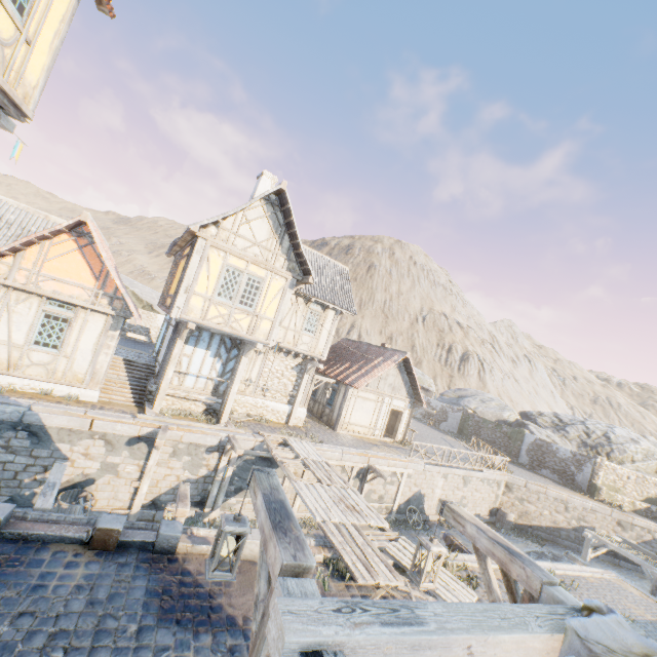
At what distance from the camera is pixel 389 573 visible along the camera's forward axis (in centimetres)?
723

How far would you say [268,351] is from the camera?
17.6 meters

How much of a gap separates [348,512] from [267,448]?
556 centimetres

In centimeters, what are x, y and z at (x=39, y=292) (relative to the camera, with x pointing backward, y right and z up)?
(-1112, -979, 123)

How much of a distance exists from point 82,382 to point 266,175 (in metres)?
12.5

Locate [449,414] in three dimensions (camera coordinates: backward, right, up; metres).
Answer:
(-38.38, 14.09, -10.01)

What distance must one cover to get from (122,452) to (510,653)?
12.5 metres

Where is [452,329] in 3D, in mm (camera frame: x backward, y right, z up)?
(-78500, 29560, -123)

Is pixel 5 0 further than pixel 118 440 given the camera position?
No

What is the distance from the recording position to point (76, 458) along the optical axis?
1070 cm

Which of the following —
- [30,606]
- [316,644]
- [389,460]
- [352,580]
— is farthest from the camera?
[389,460]

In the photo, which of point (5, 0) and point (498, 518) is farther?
point (498, 518)

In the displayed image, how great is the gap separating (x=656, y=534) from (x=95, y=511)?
33748mm

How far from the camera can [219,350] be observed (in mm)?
14711

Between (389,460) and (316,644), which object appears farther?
(389,460)

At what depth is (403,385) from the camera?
22406 millimetres

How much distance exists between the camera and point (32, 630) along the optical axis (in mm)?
4117

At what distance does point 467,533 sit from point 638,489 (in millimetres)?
33522

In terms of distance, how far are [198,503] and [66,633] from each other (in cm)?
926

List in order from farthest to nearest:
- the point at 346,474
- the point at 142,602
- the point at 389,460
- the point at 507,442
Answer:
the point at 507,442, the point at 389,460, the point at 346,474, the point at 142,602

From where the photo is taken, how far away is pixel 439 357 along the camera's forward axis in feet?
223

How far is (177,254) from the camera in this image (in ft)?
57.8

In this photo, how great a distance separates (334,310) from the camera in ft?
61.3
